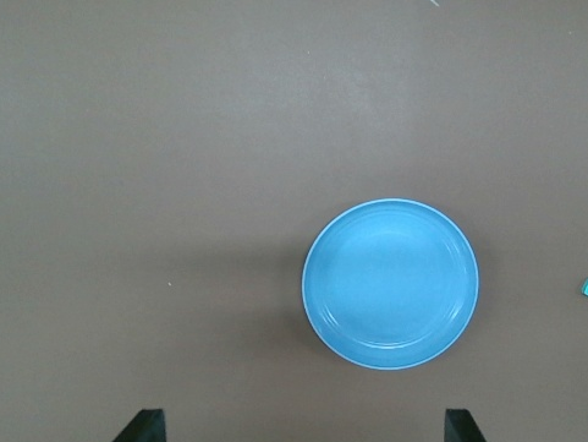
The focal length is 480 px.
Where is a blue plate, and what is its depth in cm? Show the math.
Pixel: (390, 277)
Edge pixels: (302, 284), (477, 284)
Apparent size = 477 - 302 = 175 px
Physical size ≈ 19.5 cm
Depth = focal length × physical size / apparent size = 480 × 19.5 / 175 = 53.5 cm
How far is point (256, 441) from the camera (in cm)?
57.9
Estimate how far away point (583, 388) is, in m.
0.58
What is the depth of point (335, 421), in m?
0.58
